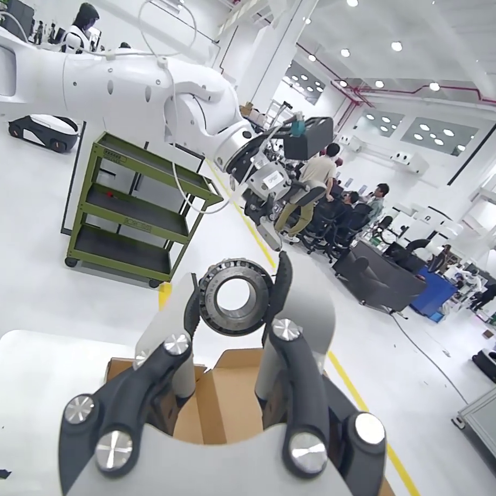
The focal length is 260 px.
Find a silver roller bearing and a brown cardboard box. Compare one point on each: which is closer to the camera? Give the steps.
Silver roller bearing: pixel (242, 321), depth: about 12.3 cm
Brown cardboard box: pixel (222, 412), depth: about 50.2 cm
Compare the depths: 12.3 < 50.2
Closer to the camera: silver roller bearing
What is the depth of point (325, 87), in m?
5.70
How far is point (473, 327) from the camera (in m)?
4.51
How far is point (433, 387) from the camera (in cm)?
231.8
